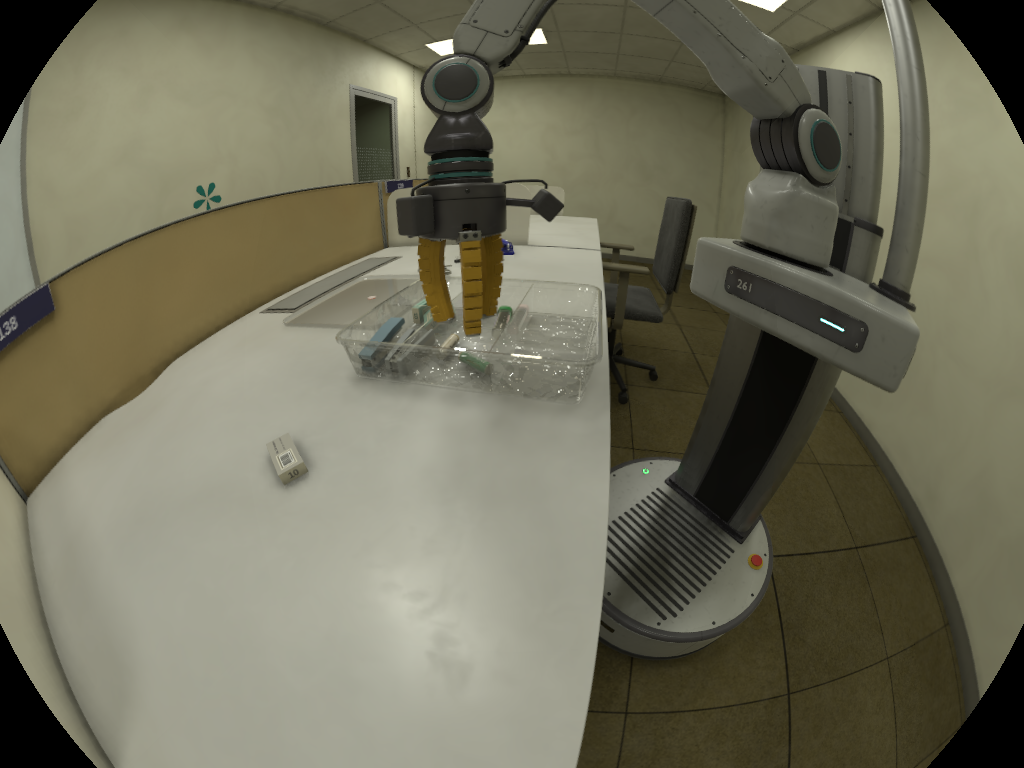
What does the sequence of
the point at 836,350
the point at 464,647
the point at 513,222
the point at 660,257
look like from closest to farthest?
the point at 464,647
the point at 836,350
the point at 513,222
the point at 660,257

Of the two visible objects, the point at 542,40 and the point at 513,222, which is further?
the point at 542,40

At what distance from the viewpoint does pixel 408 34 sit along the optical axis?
1873mm

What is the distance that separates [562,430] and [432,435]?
0.120 meters

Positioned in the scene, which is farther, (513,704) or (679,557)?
(679,557)

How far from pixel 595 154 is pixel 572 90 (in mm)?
995

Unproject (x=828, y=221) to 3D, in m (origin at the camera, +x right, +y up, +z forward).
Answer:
(0.370, 0.190, 0.242)

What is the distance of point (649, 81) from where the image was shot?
9.716ft

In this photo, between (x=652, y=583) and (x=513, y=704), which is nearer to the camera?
(x=513, y=704)

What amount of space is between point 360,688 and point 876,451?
7.610 ft

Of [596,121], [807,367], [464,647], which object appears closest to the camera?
[464,647]

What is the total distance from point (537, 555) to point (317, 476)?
19.6 centimetres

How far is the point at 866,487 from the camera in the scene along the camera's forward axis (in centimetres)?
95.3

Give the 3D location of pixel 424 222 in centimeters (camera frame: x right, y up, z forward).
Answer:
(-7.5, 13.9, 26.4)

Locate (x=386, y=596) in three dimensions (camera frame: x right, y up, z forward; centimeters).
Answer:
(-7.8, -13.2, 17.4)

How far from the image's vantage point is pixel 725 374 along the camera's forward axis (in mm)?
635

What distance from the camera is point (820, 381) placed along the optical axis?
44.3cm

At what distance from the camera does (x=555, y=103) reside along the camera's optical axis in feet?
11.311

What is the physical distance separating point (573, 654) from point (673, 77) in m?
5.116

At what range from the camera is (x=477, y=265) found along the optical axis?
293mm

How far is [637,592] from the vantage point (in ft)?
1.979

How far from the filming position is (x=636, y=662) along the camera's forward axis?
635 mm

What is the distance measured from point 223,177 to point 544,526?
2451 millimetres
